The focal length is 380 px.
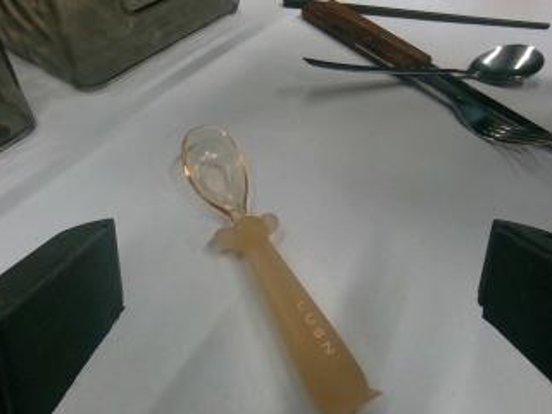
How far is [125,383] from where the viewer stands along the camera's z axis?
0.117 m

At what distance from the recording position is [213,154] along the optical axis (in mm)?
187

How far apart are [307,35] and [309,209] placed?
6.49 inches

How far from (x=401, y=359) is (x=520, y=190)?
0.123m

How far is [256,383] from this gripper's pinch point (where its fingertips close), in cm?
5.3

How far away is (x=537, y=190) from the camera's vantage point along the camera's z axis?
0.659ft

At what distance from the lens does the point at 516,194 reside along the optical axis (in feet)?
0.648

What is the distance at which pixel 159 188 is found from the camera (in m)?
0.169

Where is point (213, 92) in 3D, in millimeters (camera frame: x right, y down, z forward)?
(-37, -67, 219)

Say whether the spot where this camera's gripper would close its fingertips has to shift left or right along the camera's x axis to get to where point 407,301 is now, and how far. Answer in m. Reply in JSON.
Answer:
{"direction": "right", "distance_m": 0.046}

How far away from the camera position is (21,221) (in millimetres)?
149

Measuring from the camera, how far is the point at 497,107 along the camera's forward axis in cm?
23.6

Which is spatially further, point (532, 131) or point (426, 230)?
point (532, 131)

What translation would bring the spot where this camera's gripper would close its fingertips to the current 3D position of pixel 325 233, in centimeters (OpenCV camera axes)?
(1.5, 0.4, 5.2)

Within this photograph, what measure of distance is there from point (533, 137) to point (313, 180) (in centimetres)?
13.3

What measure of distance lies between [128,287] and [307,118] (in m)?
0.133

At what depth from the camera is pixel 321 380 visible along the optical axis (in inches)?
4.39

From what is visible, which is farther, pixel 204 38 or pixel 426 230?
pixel 204 38

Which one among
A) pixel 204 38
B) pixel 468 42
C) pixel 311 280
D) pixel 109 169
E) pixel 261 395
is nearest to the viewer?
pixel 261 395

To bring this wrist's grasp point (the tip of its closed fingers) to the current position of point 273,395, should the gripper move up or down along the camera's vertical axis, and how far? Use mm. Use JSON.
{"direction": "down", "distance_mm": 54}

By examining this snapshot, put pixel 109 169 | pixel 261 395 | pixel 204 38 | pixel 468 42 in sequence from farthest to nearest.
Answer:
pixel 468 42
pixel 204 38
pixel 109 169
pixel 261 395

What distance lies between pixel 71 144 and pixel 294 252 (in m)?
0.120

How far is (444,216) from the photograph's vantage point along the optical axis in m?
0.181

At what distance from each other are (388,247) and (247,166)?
0.251 feet

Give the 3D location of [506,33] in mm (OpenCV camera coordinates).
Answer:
(196, -148, 322)

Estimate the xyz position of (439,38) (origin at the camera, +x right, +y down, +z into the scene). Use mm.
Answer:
(130, -134, 301)

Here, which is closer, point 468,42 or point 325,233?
point 325,233
